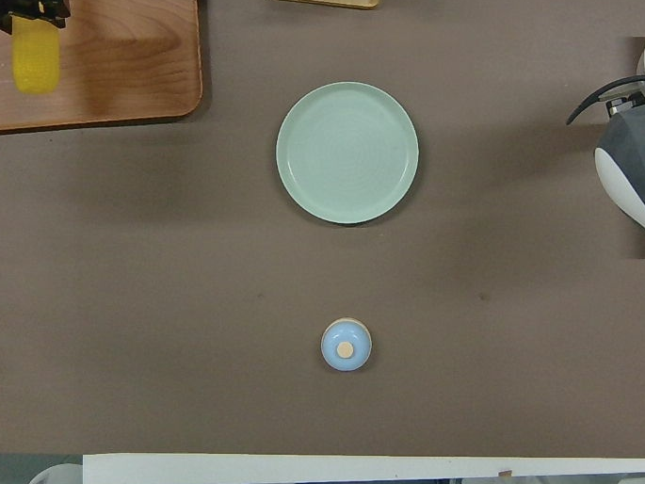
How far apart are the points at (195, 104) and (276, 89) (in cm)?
10.7
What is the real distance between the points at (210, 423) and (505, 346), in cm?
38.9
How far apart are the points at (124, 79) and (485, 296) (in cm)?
55.2
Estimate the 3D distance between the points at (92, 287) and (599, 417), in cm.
66.9
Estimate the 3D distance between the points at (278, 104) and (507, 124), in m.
0.306
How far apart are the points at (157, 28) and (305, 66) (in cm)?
20.2
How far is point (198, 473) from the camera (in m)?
0.816
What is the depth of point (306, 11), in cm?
87.5
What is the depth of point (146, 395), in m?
0.820
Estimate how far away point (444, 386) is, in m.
0.824
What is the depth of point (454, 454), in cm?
81.7
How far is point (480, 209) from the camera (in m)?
0.847
